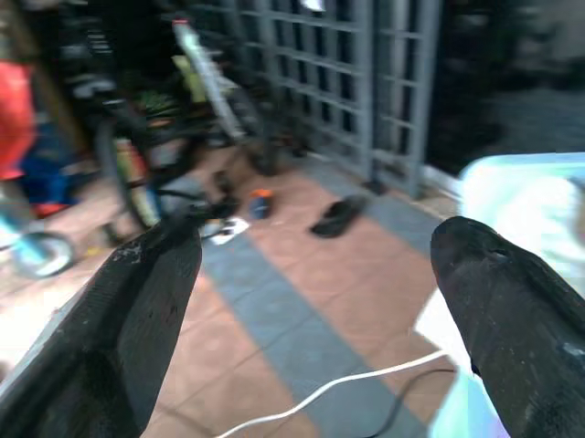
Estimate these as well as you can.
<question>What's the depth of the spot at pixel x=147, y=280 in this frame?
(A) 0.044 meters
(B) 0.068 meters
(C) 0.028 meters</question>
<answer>(B) 0.068 meters</answer>
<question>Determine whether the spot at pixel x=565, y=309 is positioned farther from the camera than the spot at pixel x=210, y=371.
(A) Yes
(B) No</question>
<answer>(B) No</answer>
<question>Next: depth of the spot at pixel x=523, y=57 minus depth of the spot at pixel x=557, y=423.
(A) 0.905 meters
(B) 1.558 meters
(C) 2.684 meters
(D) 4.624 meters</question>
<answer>(A) 0.905 meters</answer>
